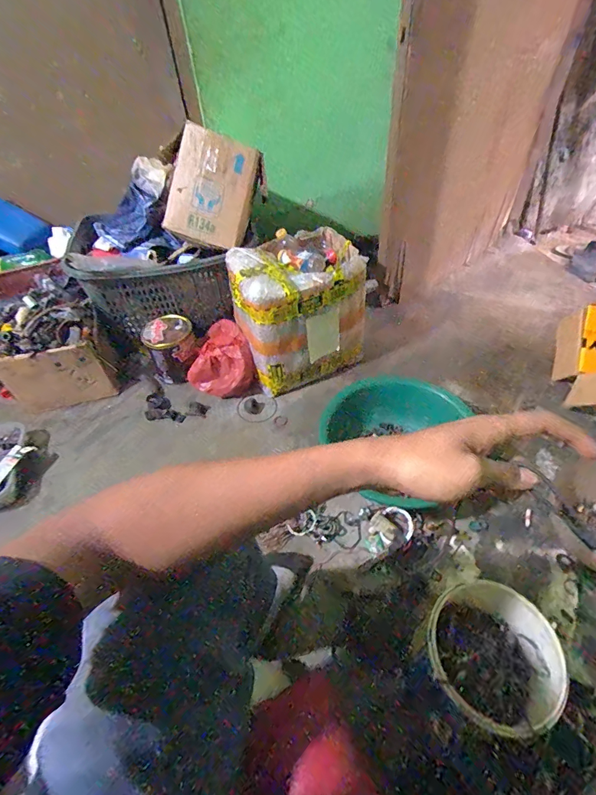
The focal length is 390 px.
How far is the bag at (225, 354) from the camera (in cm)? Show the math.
Endpoints: (222, 319), (222, 398)
Physical size ≈ 23.6 cm
Apparent size = 398 - 319 = 79 px
Distance = focal length × physical size / apparent size = 390 × 23.6 / 79 = 116.5 cm
